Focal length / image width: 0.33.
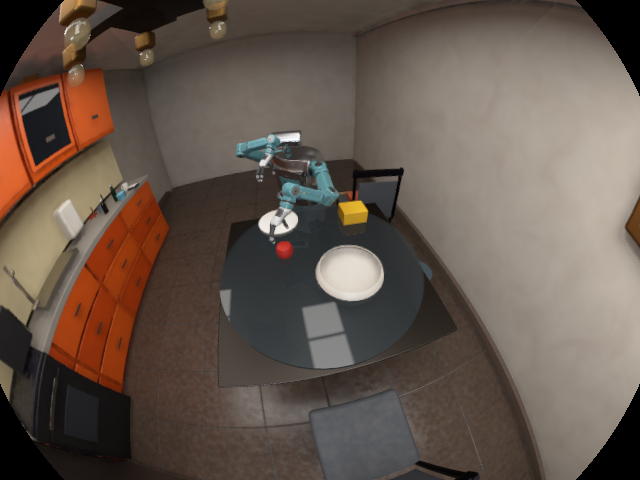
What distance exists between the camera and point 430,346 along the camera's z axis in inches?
54.11

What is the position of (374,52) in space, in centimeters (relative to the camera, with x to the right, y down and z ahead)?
(81.0, -278.7, 219.5)

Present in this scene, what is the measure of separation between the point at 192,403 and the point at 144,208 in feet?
7.176

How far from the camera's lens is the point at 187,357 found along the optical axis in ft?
4.275

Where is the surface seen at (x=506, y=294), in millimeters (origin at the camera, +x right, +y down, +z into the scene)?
(1470, 430, 1169)

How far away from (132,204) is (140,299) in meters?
1.043

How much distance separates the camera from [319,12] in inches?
59.34

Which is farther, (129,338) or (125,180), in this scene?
(125,180)

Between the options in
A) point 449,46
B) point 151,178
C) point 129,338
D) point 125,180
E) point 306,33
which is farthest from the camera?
point 151,178

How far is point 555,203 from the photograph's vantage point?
0.691m

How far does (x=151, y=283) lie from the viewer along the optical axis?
1837mm

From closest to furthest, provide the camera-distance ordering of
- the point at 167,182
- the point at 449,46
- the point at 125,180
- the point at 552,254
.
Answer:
1. the point at 552,254
2. the point at 449,46
3. the point at 125,180
4. the point at 167,182

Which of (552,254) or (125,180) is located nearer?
(552,254)

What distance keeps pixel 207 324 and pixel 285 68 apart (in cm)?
385.0

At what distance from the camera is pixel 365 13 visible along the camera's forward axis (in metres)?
1.462

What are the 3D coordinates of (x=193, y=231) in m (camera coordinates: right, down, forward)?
(-1.707, -0.115, 2.503)

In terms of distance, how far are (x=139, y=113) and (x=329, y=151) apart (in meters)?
3.732

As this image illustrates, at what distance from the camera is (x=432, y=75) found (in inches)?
56.15

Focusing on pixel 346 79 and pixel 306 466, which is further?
pixel 346 79

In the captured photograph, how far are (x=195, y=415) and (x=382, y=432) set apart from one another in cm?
128.8

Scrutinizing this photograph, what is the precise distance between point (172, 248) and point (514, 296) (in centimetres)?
359.2

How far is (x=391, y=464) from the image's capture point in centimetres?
50.3

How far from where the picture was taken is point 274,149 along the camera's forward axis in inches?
45.85
